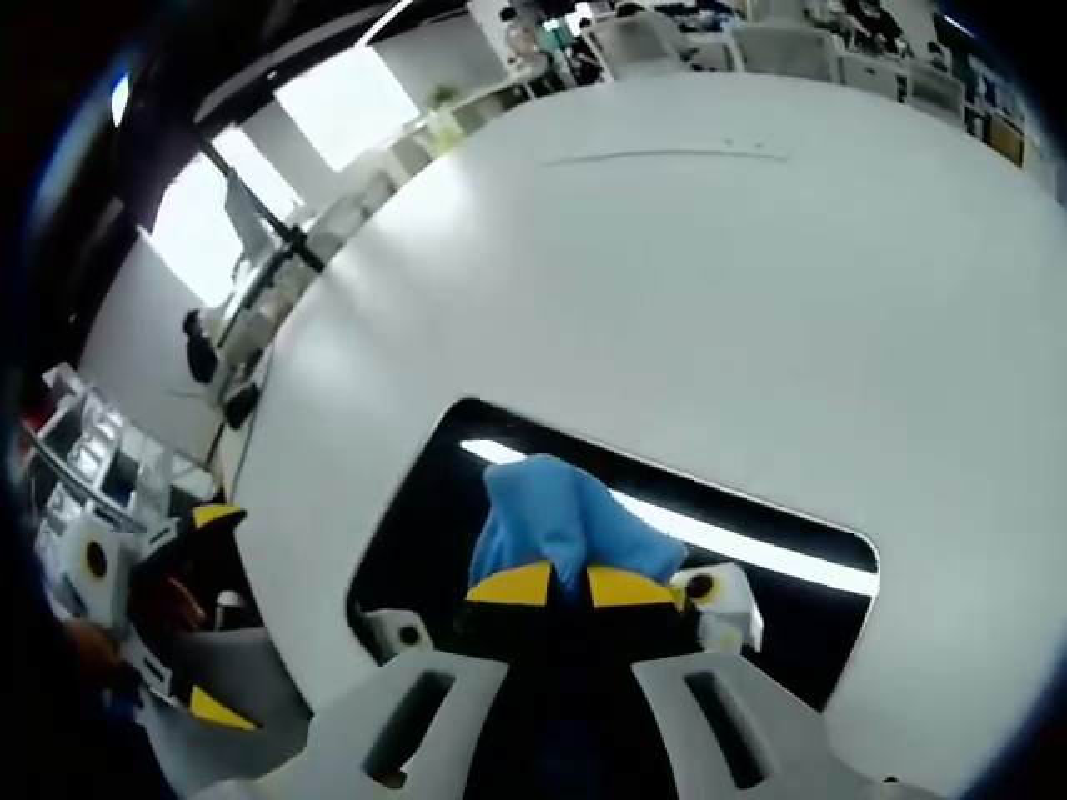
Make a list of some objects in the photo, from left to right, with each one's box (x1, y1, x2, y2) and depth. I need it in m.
- office chair: [308, 153, 397, 262]; 3.433 m
- office chair: [383, 132, 433, 190]; 3.190 m

